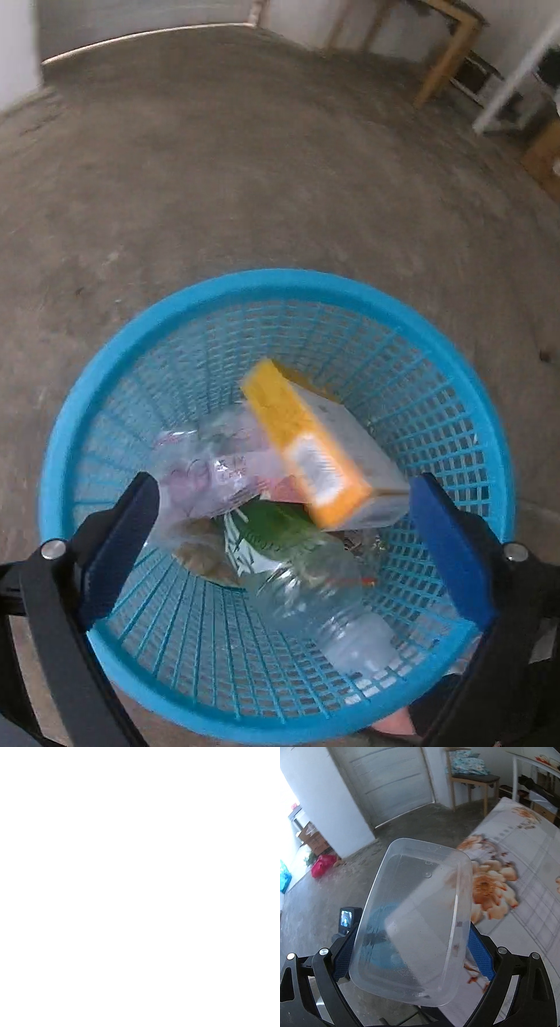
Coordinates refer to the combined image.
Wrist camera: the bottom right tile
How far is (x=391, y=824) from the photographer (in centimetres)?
127.3

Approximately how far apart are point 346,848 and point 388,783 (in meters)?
0.789

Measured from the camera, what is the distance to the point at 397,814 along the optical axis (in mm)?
1336

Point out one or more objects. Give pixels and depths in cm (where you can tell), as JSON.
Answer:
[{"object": "flowered bed cover", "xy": [539, 876]}, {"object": "clear rectangular plastic food container", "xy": [417, 919]}, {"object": "white door", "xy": [389, 779], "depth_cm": 97.4}]

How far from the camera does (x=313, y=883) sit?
1094 millimetres

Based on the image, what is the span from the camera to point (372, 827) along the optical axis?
1.247 metres

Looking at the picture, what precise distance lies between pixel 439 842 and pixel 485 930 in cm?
90.2

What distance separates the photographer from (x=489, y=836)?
0.266 m

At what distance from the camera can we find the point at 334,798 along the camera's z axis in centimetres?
68.9

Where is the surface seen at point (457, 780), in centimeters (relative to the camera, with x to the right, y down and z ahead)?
(32.9, -89.8, 82.5)

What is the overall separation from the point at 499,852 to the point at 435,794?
145.3 centimetres

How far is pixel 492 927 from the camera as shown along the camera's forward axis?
6.63 inches

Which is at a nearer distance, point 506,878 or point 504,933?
point 504,933

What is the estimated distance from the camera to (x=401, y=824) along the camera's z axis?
4.061 feet

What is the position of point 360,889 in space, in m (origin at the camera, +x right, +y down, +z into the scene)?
(-0.433, 0.016, 0.893)

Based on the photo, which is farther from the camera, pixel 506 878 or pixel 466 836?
pixel 466 836

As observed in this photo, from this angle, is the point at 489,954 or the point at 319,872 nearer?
the point at 489,954
